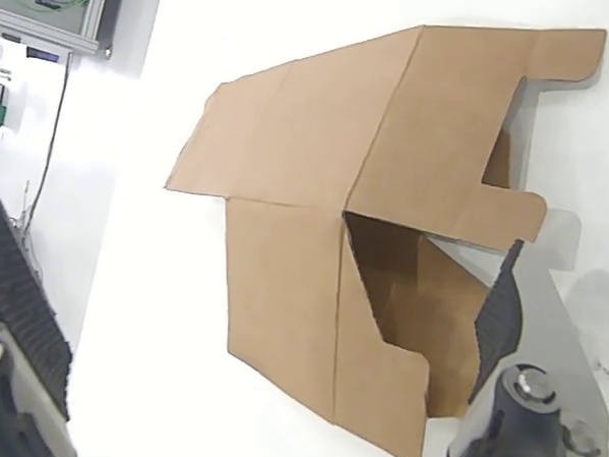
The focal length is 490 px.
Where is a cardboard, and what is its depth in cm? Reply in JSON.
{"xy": [339, 157], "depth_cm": 18.6}
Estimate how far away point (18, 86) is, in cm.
597.9
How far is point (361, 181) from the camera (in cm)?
17.1
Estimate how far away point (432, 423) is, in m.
0.18
